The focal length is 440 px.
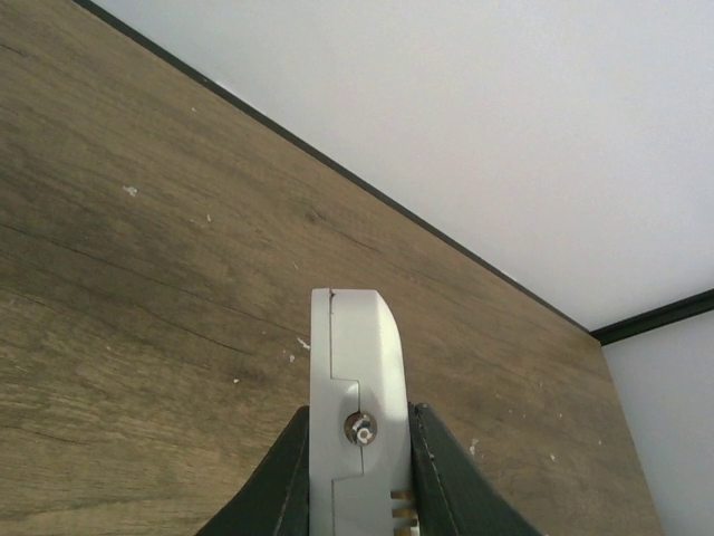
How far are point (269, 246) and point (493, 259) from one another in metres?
0.458

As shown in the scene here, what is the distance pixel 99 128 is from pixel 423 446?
36.5 cm

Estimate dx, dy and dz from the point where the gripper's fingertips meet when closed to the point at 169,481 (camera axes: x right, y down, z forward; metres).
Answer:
(-0.117, 0.092, 0.167)

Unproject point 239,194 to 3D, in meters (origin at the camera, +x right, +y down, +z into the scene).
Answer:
(-0.114, -0.072, 0.406)

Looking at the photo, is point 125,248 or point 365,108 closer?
point 125,248

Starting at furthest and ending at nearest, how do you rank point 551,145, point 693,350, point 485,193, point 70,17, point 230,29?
point 693,350 > point 485,193 > point 551,145 > point 230,29 > point 70,17

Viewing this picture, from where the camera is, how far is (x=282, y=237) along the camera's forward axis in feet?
1.378

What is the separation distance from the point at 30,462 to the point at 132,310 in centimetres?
10.1

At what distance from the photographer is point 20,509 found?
213 mm

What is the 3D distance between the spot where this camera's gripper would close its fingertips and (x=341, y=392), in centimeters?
2.3

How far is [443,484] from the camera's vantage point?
66mm

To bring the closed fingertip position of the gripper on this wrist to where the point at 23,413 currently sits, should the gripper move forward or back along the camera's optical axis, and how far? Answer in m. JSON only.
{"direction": "forward", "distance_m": 0.135}

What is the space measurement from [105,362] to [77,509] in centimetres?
8.1

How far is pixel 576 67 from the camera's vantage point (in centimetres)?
46.5

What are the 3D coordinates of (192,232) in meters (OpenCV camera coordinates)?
(-0.137, -0.032, 0.353)

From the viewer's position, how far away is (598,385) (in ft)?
2.625

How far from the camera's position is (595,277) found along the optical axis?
0.786 m

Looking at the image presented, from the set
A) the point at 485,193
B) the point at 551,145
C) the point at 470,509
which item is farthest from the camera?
the point at 485,193

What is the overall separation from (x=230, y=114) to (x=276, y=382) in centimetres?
27.8

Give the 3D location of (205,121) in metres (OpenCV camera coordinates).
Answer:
(-0.150, -0.145, 0.419)

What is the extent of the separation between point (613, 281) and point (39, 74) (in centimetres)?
86.3

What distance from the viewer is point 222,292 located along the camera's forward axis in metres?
0.347

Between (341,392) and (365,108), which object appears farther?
(365,108)

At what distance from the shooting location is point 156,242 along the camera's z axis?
0.327m

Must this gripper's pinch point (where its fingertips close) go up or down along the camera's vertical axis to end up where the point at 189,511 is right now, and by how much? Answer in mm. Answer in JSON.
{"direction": "down", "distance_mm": 111}

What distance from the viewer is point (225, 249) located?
36.9 cm

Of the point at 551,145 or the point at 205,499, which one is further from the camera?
the point at 551,145
